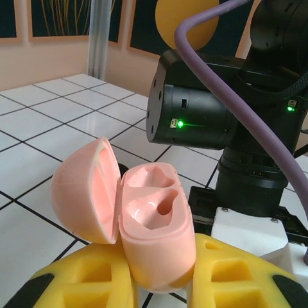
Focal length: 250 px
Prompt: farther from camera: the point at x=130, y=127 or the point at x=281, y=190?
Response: The point at x=130, y=127

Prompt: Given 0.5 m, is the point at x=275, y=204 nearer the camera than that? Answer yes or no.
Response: Yes

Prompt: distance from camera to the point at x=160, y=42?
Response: Roughly 0.723 m

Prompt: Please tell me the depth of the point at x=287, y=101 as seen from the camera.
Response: Roughly 0.184 m

